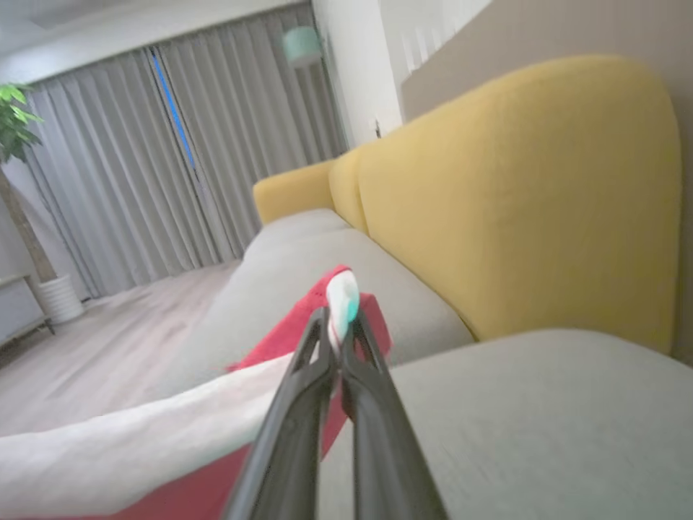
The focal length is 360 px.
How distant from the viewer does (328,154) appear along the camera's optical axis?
3505 mm

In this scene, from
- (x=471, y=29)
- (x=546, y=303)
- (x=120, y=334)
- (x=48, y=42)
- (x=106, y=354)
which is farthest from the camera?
(x=48, y=42)

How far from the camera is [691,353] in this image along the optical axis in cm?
55.5

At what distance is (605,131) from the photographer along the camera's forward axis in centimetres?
48.0

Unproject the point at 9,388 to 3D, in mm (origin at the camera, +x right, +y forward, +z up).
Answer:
(-1723, 1663, -650)

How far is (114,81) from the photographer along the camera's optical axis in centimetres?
315.7

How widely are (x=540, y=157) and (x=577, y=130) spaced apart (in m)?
0.057

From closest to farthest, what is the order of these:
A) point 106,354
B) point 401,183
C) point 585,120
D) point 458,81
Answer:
point 585,120 < point 401,183 < point 458,81 < point 106,354

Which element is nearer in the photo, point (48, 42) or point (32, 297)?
point (32, 297)

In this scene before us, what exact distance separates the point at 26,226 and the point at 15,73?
147.2 centimetres

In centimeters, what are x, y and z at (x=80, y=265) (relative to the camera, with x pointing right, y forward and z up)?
(-261.5, 338.2, -5.0)

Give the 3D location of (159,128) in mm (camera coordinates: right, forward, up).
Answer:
(-1712, 3278, 1202)

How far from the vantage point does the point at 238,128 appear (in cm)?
336.6

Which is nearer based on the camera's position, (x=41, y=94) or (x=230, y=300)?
(x=230, y=300)

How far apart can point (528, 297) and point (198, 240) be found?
3.455 meters

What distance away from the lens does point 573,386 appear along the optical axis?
32.5cm

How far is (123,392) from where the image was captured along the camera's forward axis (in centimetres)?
133.4

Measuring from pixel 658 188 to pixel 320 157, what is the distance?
3.197 m

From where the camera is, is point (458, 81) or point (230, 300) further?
point (458, 81)

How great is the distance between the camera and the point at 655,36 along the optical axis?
0.527 metres

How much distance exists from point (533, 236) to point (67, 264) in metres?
4.022

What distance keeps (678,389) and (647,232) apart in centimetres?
30.0

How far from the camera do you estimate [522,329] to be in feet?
1.779
